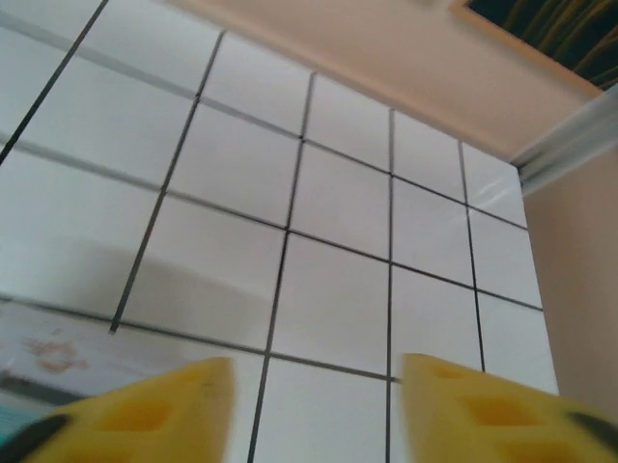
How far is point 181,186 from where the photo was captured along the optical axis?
0.950 feet

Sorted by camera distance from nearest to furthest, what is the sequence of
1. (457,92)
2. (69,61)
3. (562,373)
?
(69,61), (562,373), (457,92)

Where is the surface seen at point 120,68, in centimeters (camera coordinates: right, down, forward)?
(-15.5, -13.8, 31.1)

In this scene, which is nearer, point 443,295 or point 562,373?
point 443,295

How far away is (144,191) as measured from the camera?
27.6cm

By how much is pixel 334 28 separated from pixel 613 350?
43.1cm

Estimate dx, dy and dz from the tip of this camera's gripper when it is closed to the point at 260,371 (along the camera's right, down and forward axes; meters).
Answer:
(-0.035, 0.058, 0.164)

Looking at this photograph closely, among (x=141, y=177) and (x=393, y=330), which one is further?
(x=393, y=330)

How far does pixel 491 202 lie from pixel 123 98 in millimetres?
397

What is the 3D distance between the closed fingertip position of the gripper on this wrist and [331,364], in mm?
197

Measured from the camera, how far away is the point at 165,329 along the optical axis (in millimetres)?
244

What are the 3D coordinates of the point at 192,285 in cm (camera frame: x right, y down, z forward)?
(-8.0, 3.5, 26.2)

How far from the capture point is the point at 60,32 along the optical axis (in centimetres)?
30.2

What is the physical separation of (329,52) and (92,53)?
0.775 ft

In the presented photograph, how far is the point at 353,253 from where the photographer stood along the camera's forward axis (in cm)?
33.1

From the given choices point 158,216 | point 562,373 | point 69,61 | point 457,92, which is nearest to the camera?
point 158,216

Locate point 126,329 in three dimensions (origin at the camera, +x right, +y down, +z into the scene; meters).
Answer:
(-0.113, 0.058, 0.234)

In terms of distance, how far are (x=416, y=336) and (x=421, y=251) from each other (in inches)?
3.31

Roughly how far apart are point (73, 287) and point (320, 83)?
30.4 cm

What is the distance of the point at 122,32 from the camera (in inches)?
12.86

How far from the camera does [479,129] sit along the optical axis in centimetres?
49.0

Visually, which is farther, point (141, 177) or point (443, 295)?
point (443, 295)

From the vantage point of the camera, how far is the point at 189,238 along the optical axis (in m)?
0.28

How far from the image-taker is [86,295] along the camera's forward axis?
0.23 m

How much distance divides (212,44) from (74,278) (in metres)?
0.25

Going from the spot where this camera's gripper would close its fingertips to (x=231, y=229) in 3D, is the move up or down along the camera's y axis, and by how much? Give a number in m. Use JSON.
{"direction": "up", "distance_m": 0.039}

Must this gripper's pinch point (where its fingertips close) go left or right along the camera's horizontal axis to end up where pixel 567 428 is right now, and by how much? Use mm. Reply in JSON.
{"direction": "right", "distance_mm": 38}
